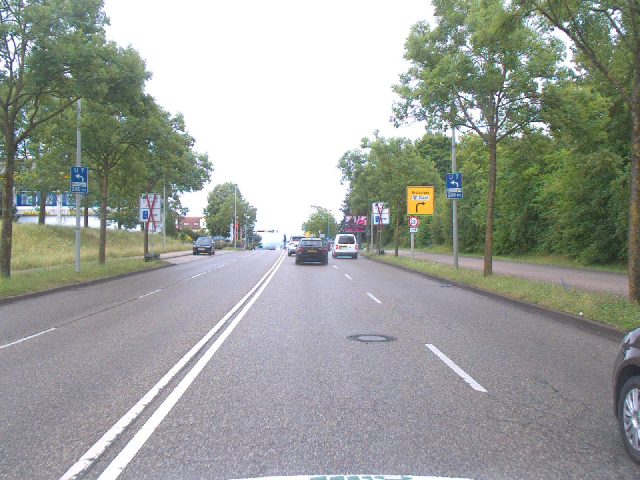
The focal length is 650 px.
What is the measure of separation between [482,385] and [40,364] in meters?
5.37

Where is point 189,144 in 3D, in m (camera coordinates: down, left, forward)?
(-4.57, 6.53, 32.46)

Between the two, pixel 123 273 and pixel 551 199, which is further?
pixel 551 199

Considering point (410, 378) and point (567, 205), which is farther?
point (567, 205)

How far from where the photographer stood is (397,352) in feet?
28.6

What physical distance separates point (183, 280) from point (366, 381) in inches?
716

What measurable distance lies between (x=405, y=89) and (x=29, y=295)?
521 inches

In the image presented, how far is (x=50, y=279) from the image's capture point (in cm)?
2175

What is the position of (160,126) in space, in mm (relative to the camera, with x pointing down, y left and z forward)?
(-4625, 6822, 27678)

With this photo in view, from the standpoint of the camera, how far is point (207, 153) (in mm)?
38991

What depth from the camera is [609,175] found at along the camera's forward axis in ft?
92.0

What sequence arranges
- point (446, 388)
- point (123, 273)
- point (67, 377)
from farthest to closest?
1. point (123, 273)
2. point (67, 377)
3. point (446, 388)

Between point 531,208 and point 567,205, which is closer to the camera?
point 567,205

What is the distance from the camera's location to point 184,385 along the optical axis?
21.8ft

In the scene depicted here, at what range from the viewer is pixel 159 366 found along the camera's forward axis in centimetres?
764

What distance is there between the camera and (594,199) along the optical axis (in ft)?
92.5

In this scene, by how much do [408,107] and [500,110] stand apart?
148 inches

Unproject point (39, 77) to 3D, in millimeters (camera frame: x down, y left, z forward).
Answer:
(-4509, 8142, 18792)

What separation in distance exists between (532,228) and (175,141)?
21623mm

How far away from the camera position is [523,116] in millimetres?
23055

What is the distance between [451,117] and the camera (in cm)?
1984

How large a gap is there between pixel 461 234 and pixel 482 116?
29.6 m

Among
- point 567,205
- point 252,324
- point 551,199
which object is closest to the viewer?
point 252,324
